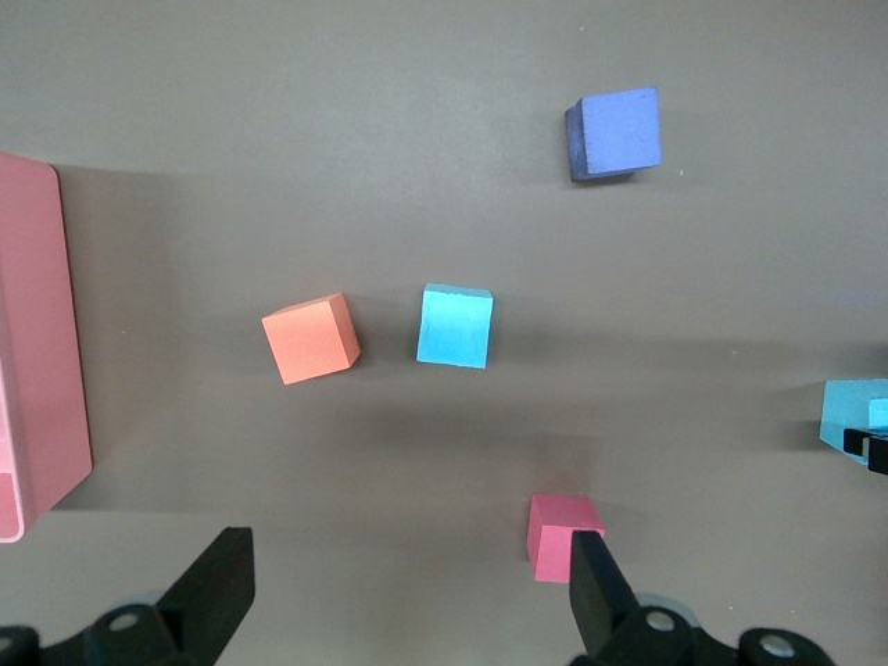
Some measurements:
Alignment to the blue block @ <615, 125>, two components please: lateral and vertical.
=> right: 140 mm; up: 205 mm
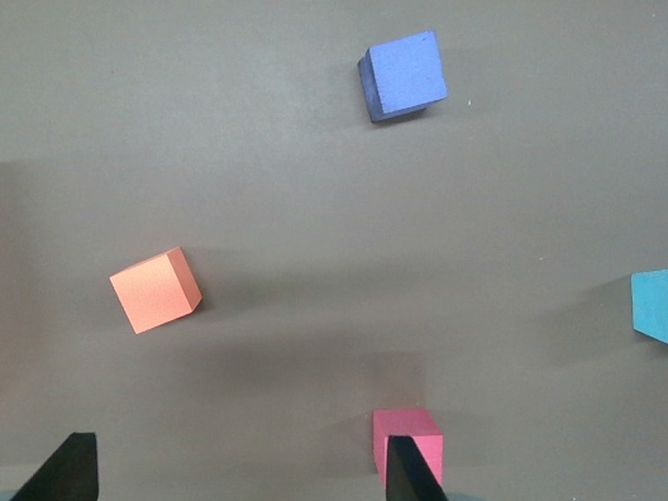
Alignment to the blue block @ <401, 71>, two components please: lateral and vertical.
=> right: 121 mm; up: 204 mm
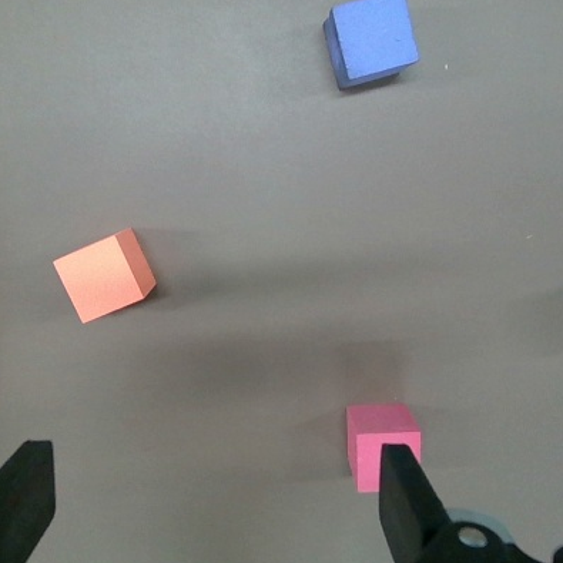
Alignment to the blue block @ <368, 30>, two components please: lateral and vertical.
=> right: 101 mm; up: 210 mm
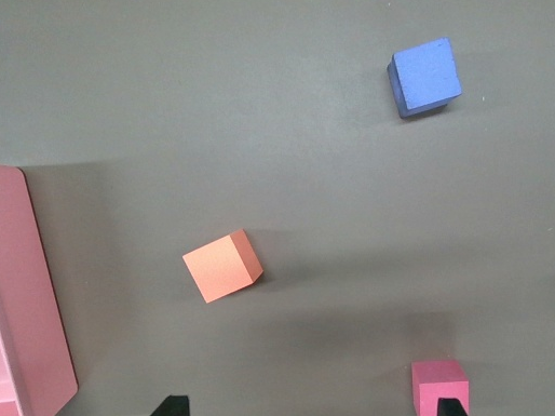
Alignment to the blue block @ <422, 76>, two components please: lateral and vertical.
=> right: 93 mm; up: 216 mm
